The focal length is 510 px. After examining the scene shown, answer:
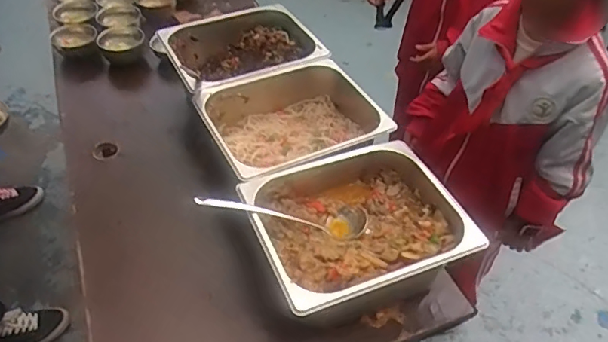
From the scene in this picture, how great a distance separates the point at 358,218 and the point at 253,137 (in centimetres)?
30.1

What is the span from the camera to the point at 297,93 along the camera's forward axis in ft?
3.732

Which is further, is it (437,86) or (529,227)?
(437,86)

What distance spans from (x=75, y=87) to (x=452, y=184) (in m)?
0.942

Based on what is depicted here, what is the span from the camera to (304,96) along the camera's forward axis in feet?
3.752

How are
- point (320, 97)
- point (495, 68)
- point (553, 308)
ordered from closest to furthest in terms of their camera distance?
point (495, 68), point (320, 97), point (553, 308)

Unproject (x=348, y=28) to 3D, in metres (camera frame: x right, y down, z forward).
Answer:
(0.246, -0.783, 2.792)

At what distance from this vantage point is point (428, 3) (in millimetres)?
1409

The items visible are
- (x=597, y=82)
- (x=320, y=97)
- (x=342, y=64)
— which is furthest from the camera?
(x=342, y=64)

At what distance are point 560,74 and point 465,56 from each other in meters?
0.231

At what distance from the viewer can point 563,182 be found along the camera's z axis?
41.18 inches

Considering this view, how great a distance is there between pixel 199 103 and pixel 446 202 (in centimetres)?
51.4

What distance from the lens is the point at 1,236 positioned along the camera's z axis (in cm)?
180.0

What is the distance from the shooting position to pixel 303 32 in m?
1.228

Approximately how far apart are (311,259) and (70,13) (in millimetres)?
1101

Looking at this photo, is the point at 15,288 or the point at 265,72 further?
the point at 15,288

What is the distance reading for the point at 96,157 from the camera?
1.124 metres

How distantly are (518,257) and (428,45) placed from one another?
2.530 ft

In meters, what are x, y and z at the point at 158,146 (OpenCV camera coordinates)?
(-0.349, -0.059, 1.225)

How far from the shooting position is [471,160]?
3.726 feet

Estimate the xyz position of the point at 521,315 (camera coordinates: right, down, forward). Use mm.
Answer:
(689, 457, 1614)

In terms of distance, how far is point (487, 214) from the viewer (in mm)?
1170

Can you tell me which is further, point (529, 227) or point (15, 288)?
point (15, 288)
